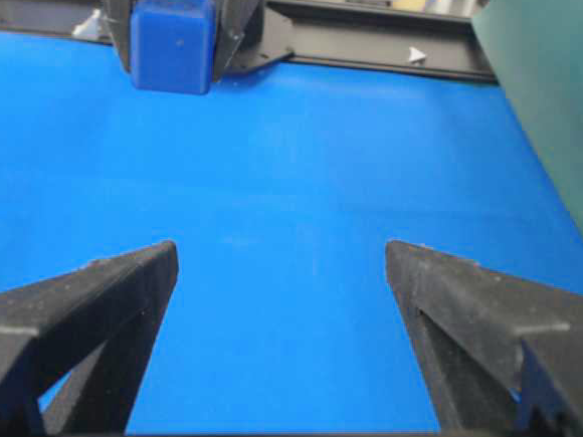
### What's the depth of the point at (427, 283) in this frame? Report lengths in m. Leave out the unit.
0.137

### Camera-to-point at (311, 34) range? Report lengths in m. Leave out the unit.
0.832

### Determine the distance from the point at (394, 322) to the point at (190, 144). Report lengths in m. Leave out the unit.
0.263

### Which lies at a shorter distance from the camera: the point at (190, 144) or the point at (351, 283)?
point at (351, 283)

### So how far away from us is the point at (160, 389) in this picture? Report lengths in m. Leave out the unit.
0.418

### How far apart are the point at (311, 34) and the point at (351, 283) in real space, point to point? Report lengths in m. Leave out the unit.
0.429

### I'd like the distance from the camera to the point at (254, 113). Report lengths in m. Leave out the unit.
0.673

